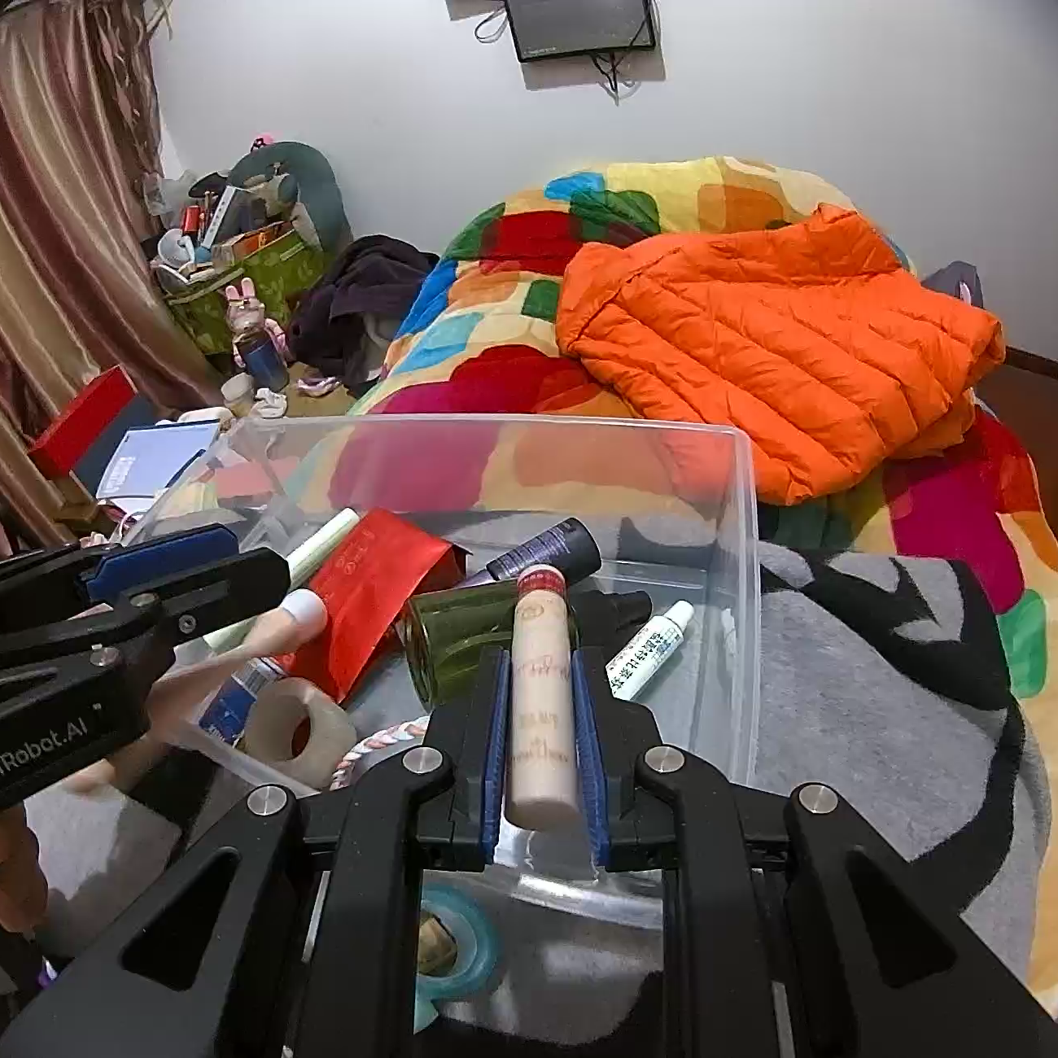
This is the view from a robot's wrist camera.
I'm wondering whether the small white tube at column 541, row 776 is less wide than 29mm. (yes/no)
yes
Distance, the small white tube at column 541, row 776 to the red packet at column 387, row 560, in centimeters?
14.7
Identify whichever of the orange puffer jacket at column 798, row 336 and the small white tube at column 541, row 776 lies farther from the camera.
orange puffer jacket
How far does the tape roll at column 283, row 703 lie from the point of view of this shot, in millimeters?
165
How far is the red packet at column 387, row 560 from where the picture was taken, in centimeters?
21.6
